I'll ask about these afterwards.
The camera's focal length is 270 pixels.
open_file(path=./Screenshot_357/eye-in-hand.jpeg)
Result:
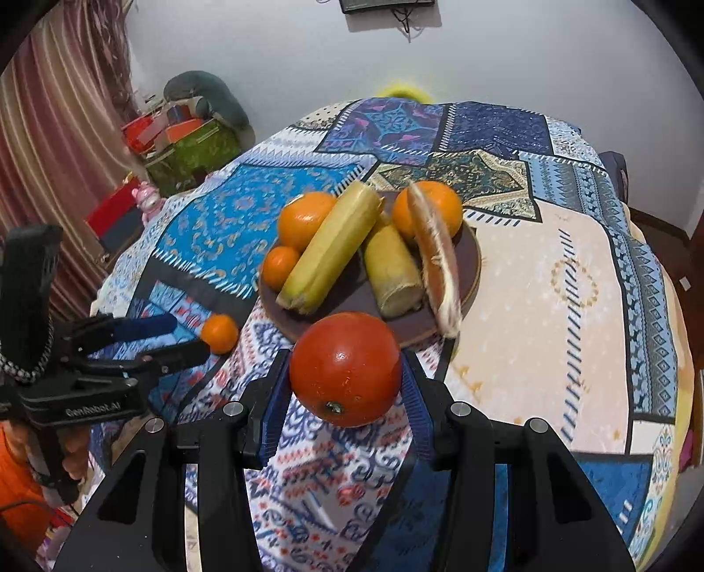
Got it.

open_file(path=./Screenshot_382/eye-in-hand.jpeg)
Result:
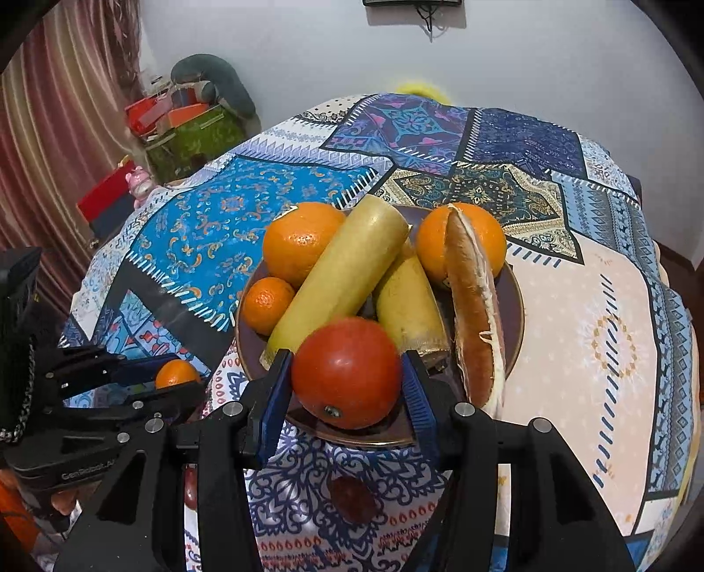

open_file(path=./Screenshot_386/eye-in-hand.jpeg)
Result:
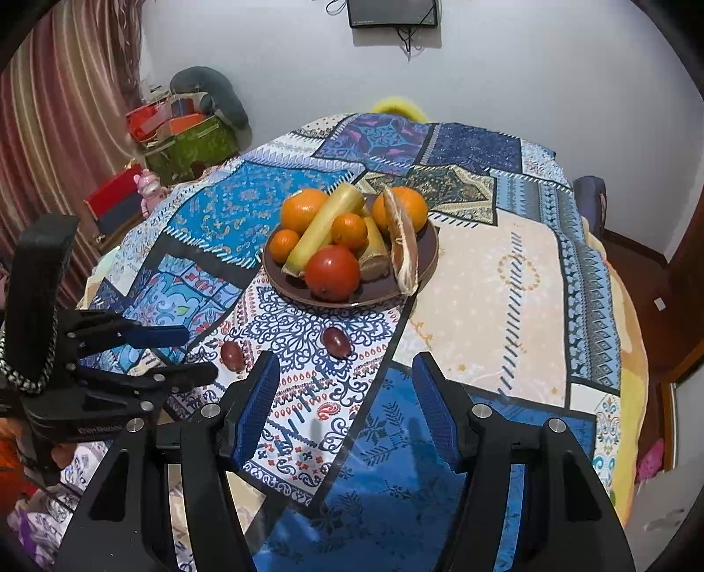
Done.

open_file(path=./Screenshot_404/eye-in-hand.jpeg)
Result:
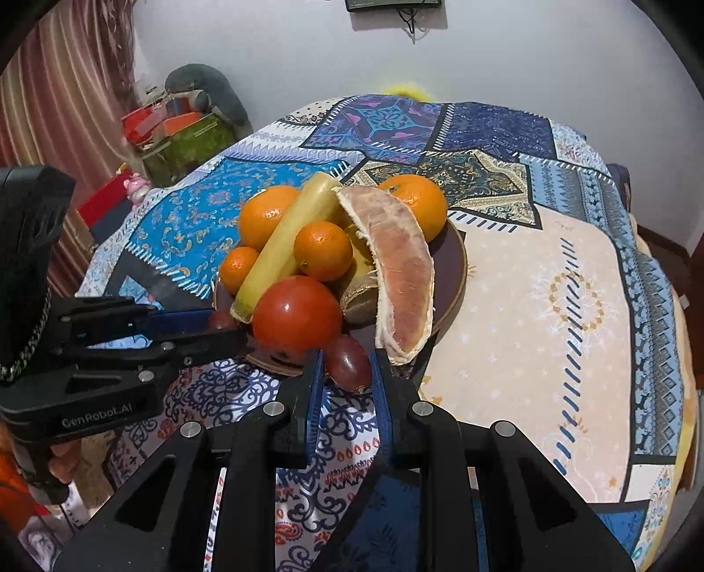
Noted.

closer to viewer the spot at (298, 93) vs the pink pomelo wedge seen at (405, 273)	pink pomelo wedge seen at (405, 273)
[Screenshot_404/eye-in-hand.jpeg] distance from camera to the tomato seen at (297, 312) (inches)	5.2
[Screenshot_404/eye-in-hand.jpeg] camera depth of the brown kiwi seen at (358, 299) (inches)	5.8
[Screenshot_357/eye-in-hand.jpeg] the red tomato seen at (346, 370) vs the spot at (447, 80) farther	spot at (447, 80)
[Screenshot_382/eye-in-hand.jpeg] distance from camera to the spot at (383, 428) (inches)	4.8
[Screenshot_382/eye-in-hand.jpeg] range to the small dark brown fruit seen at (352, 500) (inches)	4.0
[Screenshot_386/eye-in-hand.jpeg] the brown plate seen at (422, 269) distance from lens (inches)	10.0
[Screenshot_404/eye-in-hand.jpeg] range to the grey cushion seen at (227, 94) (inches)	43.2
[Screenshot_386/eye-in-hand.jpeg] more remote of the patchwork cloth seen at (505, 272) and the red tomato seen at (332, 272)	patchwork cloth
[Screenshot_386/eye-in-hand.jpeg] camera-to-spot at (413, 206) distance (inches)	10.8
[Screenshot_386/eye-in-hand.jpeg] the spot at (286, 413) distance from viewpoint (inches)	7.5
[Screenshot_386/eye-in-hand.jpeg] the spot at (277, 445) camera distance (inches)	6.8
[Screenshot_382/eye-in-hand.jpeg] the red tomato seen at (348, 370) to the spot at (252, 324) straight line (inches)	3.7
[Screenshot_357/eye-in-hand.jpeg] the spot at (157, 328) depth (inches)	7.4
